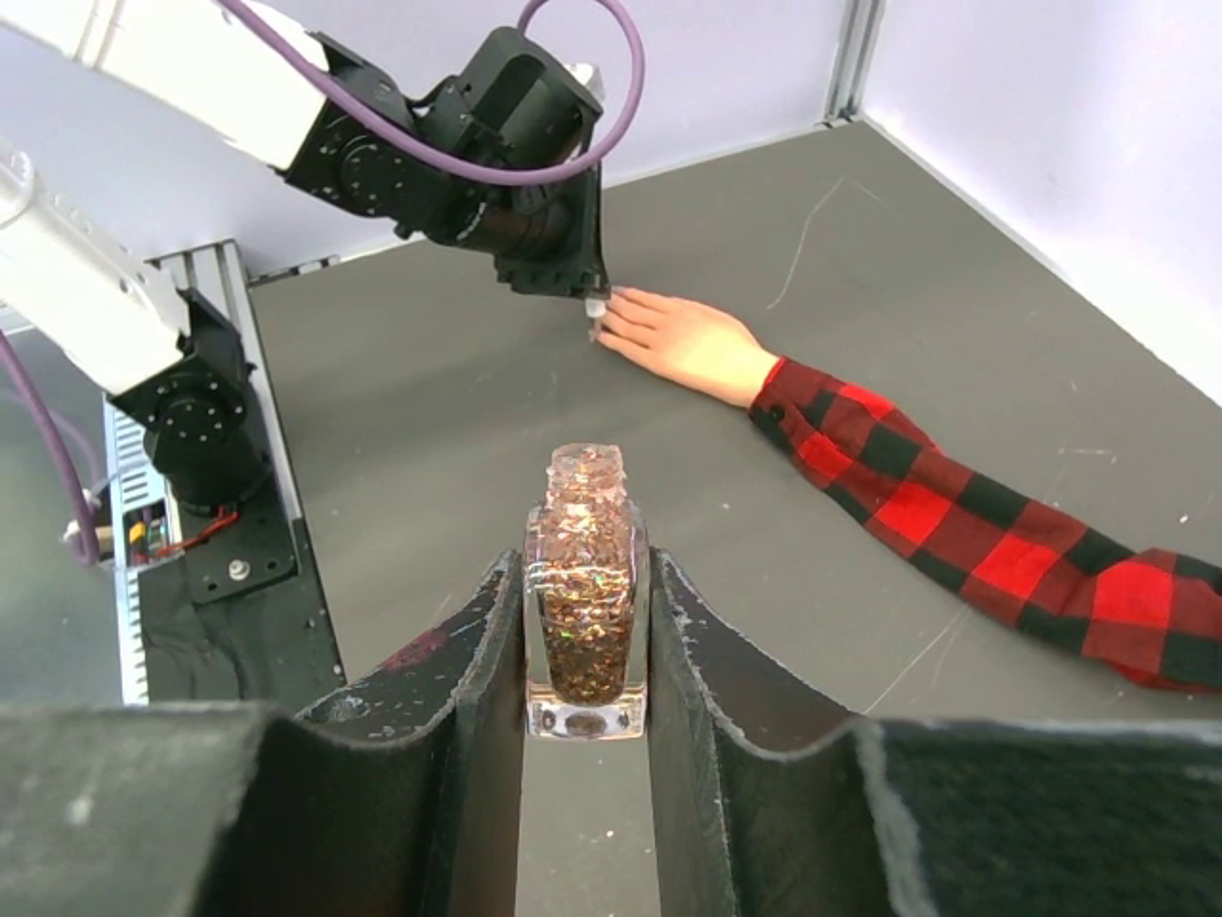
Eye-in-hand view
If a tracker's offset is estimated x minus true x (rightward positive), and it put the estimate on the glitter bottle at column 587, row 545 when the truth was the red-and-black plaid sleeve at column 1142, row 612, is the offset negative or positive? Negative
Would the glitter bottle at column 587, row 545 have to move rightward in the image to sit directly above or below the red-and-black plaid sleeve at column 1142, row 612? Yes
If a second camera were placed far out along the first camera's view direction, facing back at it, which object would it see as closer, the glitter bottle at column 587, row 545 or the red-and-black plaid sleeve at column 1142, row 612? The red-and-black plaid sleeve
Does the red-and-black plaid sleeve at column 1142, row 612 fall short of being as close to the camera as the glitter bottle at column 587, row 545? Yes
